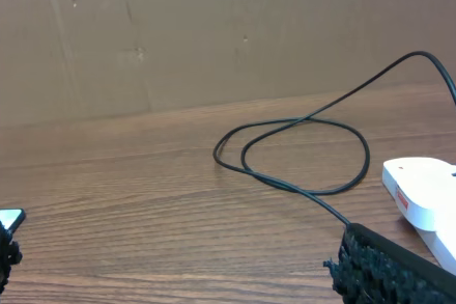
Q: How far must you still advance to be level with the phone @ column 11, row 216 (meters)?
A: 0.253 metres
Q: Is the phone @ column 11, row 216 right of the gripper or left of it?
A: left
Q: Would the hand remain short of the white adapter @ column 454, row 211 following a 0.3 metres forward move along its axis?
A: no
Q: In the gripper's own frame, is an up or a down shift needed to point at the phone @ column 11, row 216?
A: down
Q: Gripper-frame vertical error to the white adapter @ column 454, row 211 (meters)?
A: down 0.101 metres
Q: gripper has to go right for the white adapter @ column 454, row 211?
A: yes
